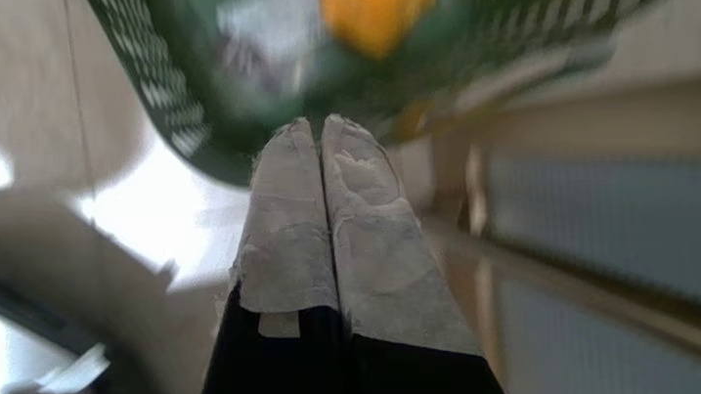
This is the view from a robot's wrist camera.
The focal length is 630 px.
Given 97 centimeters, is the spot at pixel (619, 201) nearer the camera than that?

Yes

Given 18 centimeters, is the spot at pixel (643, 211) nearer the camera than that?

No

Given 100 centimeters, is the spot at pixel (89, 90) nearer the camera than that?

Yes

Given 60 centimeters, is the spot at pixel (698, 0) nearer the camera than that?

No

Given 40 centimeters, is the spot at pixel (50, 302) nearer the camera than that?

No

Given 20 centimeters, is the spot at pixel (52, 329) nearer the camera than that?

No

